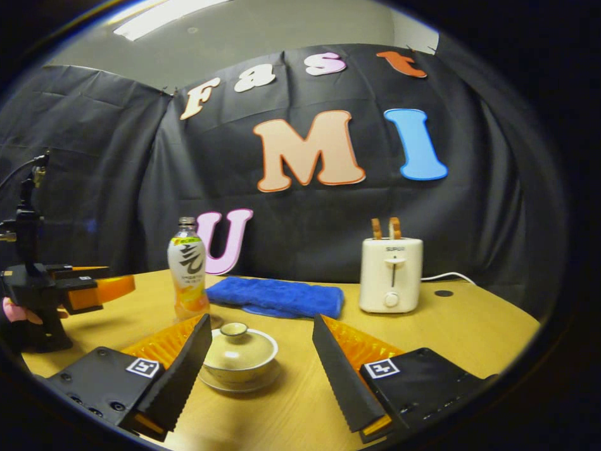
<question>Which object has the greater depth, the spot at pixel (203,197) or the spot at pixel (268,359)?</question>
<answer>Ranking the spot at pixel (203,197) and the spot at pixel (268,359) by depth, the farther comes out as the spot at pixel (203,197).</answer>
<question>In this picture, how far from the camera is the spot at pixel (145,253)?</question>
<answer>Along the camera's viewing axis, the spot at pixel (145,253) is 0.950 m out.</answer>
<question>i need the depth for the spot at pixel (285,125)</question>
<answer>The camera's distance to the spot at pixel (285,125) comes out to 0.716 m.</answer>
